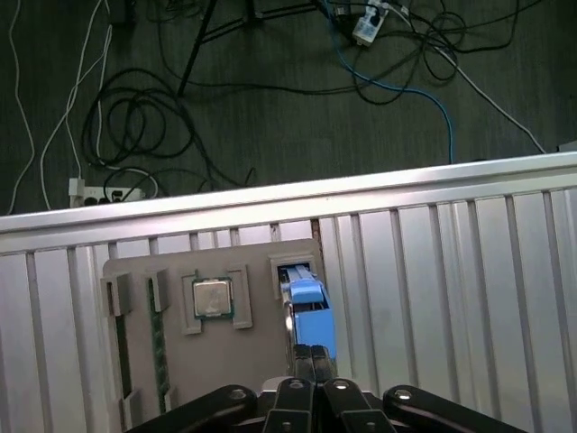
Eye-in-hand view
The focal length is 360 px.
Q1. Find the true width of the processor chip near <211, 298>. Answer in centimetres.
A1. Looks like 3.4 centimetres.

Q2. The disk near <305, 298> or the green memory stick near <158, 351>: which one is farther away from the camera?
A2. That's the green memory stick.

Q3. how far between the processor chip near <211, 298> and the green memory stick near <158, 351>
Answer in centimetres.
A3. Close to 6.7 centimetres.

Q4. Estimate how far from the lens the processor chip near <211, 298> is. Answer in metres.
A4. Its depth is about 0.328 metres.

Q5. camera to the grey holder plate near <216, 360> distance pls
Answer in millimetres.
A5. Depth: 338 millimetres.

